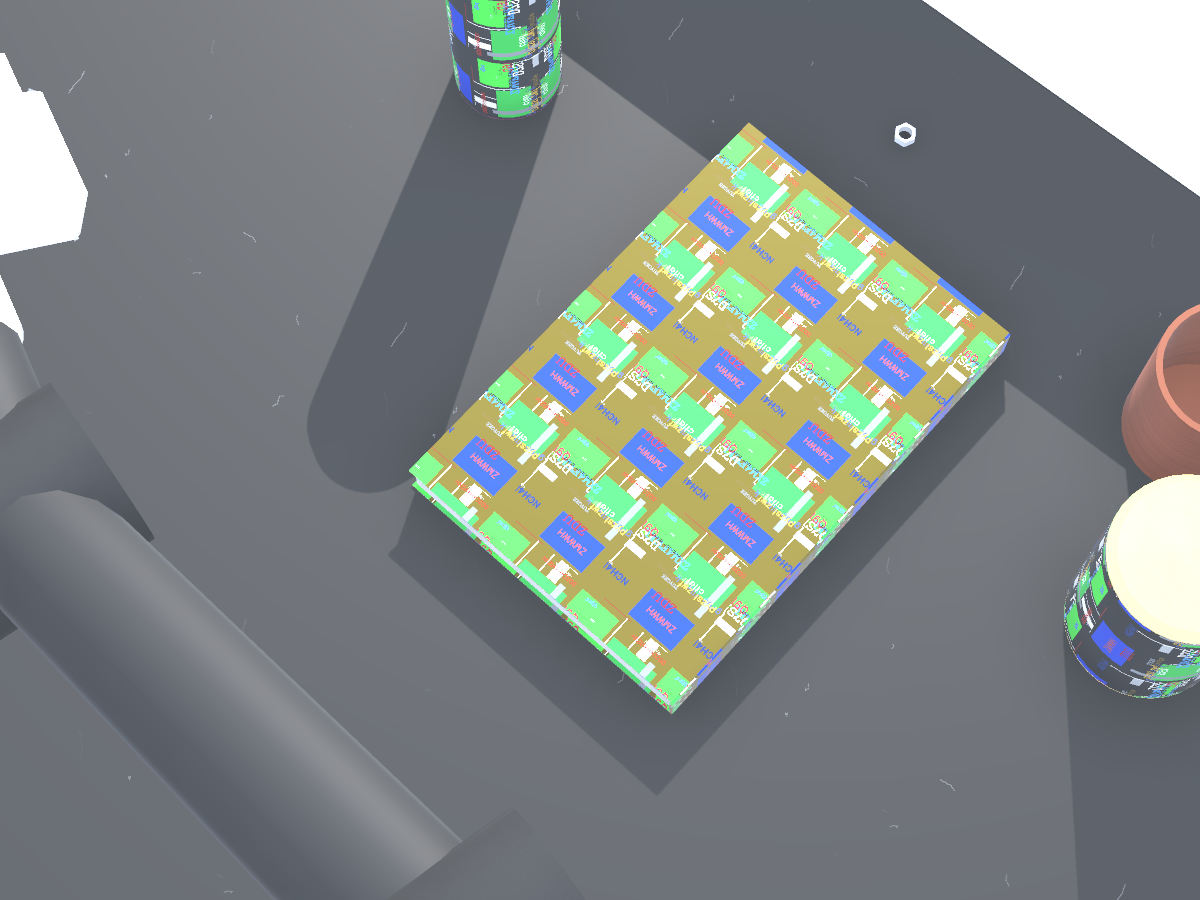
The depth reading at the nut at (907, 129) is 1.224 meters.
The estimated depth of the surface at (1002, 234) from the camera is 1.209 meters.
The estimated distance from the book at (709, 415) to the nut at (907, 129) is 0.186 meters.
